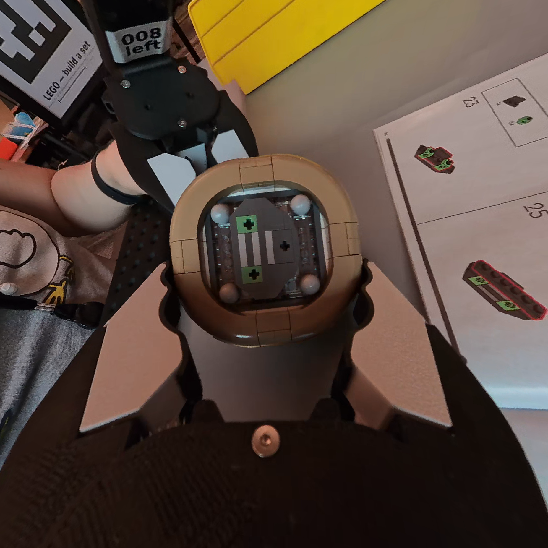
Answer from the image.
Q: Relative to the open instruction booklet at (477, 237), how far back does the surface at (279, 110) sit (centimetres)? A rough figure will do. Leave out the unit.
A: 15
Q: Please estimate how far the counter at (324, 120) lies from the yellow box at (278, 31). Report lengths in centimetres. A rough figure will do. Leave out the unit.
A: 14
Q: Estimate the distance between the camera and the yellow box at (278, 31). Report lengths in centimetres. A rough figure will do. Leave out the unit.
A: 27
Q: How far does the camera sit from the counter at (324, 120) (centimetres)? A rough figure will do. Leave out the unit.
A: 23
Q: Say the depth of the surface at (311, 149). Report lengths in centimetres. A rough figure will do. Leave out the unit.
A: 22
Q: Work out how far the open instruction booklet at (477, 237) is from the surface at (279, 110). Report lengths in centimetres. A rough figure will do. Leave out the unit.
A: 24
